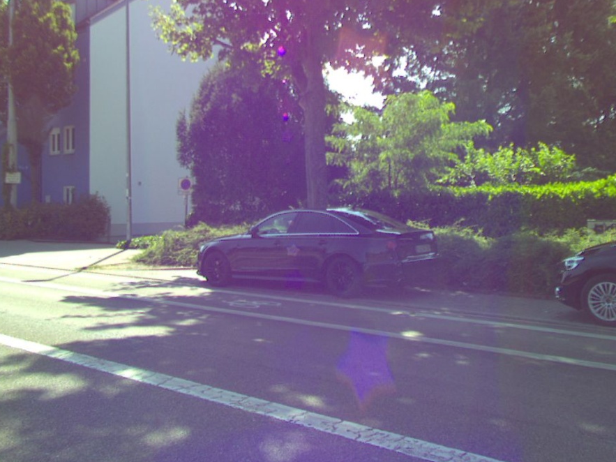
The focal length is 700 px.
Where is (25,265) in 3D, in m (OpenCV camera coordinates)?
(-7.58, 0.90, 18.50)

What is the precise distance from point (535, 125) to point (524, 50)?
125 inches

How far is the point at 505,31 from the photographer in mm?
29364

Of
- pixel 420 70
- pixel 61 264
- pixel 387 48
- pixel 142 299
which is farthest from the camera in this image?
pixel 420 70

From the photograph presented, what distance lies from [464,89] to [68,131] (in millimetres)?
17776

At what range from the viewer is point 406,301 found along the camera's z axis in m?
11.1

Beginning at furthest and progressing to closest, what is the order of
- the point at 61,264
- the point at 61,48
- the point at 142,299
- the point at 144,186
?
the point at 144,186
the point at 61,48
the point at 61,264
the point at 142,299

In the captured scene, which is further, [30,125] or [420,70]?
[420,70]

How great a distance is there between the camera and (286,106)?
70.3ft

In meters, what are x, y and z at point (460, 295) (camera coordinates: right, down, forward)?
(2.54, 1.03, 11.89)

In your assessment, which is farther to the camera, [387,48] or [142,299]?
[387,48]

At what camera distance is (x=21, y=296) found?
11288mm

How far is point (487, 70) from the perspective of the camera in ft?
99.4

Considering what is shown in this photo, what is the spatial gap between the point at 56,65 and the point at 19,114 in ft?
9.53

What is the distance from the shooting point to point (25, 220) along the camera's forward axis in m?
27.4

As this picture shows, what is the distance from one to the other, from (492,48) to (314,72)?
1625 centimetres

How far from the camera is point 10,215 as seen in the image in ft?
89.2

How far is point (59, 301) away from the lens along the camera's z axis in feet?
35.5

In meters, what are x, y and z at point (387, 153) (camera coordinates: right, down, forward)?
(2.04, -1.95, 17.94)

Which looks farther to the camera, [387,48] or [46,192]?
[46,192]

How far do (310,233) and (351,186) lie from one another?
7.46 metres

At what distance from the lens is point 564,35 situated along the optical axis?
1409 inches

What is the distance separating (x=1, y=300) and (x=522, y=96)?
27.6 metres
